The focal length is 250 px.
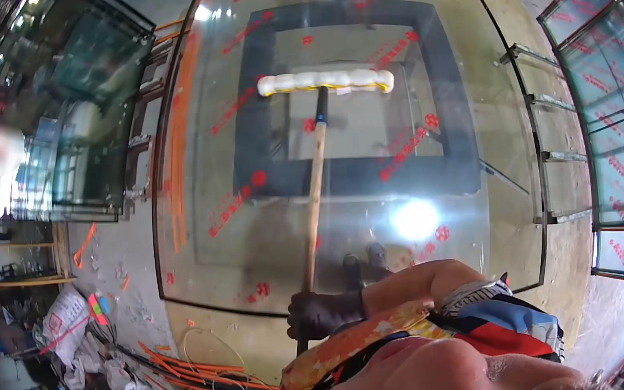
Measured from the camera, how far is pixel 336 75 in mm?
586

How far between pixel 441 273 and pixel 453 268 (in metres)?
0.021

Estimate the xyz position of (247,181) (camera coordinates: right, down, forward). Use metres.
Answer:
(-0.180, -0.037, 0.664)

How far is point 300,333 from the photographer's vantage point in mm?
412

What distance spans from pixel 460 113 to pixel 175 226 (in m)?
1.609

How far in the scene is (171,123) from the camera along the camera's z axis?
4.786 ft

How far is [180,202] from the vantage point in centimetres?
142.9

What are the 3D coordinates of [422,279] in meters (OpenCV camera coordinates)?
(0.175, 0.134, 0.346)

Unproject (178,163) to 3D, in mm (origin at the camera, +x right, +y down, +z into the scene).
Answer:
(-899, -210, 1472)

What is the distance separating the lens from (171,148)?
146.3 centimetres

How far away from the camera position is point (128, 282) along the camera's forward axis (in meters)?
1.468

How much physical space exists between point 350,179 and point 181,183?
124.9 cm

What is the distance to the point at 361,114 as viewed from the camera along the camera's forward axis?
104.2 cm

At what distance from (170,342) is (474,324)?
6.300ft

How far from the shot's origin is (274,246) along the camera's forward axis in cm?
124.7

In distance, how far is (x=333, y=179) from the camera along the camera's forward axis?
686 mm
